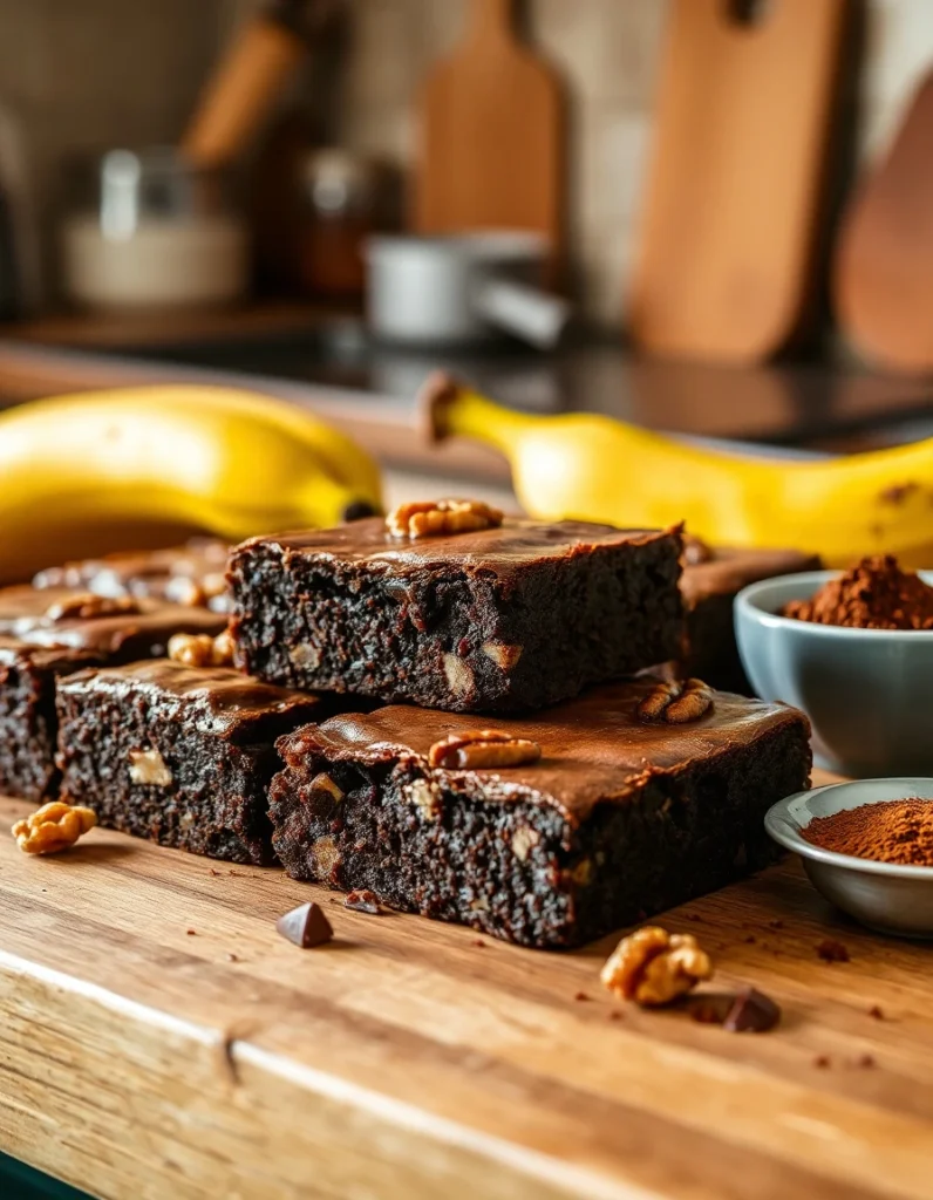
ok so the scattered walnut near (441, 517) and the brownie near (543, 811), which one is further away from the camera in this shot
(A) the scattered walnut
(B) the brownie
(A) the scattered walnut
Measure longest side of the scattered walnut near (441, 517).
(A) 2.5 centimetres
(B) 4.6 centimetres
(C) 8.4 centimetres
(D) 15.3 centimetres
(A) 2.5 centimetres
What is the maximum extent of the brownie near (543, 811)?
(A) 4.3 centimetres
(B) 6.7 centimetres
(C) 15.7 centimetres
(D) 10.2 centimetres
(D) 10.2 centimetres
